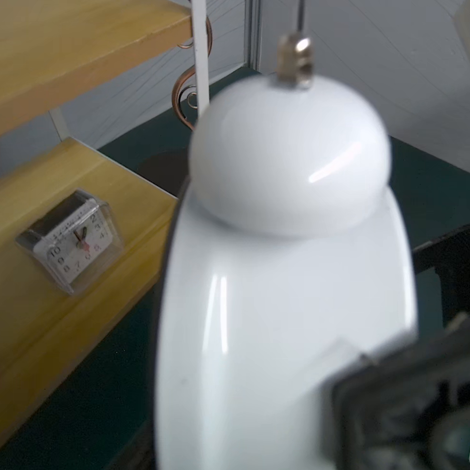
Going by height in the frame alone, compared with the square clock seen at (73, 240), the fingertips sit lower.
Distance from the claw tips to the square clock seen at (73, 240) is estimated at 21.3 cm.
